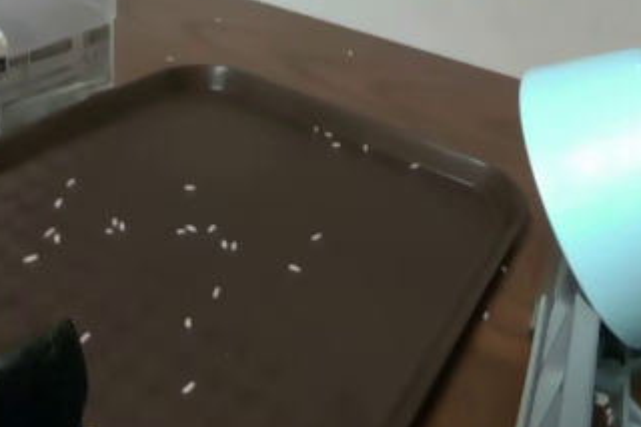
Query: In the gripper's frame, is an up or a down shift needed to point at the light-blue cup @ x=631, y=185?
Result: down
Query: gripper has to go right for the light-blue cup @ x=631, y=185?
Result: Yep
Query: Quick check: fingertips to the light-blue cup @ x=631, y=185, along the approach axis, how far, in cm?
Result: 10.5
